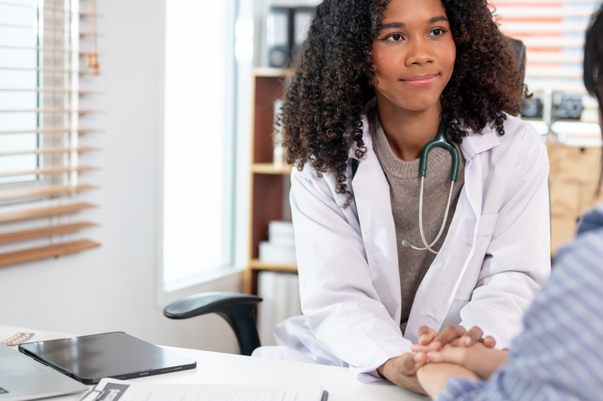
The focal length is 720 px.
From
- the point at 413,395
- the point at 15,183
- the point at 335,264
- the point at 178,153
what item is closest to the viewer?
the point at 413,395

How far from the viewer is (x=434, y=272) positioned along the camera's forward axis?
1.60m

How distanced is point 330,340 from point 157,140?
1422 mm

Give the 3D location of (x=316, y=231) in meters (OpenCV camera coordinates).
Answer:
(0.03, 0.07, 1.64)

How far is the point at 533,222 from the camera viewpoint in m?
1.57

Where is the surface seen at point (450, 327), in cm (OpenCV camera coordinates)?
(25, 21, 119)

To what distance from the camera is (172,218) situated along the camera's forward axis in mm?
2932

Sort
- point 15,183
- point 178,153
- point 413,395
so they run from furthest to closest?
point 178,153 → point 15,183 → point 413,395

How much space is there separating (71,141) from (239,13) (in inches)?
46.4

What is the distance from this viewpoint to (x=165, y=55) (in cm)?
276

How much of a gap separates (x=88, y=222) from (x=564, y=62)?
2.26 metres

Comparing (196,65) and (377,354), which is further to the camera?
(196,65)

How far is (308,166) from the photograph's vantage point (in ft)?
5.72

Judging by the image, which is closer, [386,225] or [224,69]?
[386,225]

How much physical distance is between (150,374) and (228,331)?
196 centimetres

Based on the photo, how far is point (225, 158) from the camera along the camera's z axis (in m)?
3.24

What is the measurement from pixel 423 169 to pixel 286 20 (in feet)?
5.31

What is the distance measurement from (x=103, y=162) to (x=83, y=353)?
118cm

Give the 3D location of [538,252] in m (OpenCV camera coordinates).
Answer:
(0.52, 0.11, 1.55)

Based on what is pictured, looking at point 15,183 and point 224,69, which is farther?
point 224,69

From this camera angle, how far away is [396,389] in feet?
4.00

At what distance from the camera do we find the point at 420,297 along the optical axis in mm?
1619

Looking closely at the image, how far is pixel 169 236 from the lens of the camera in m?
2.92
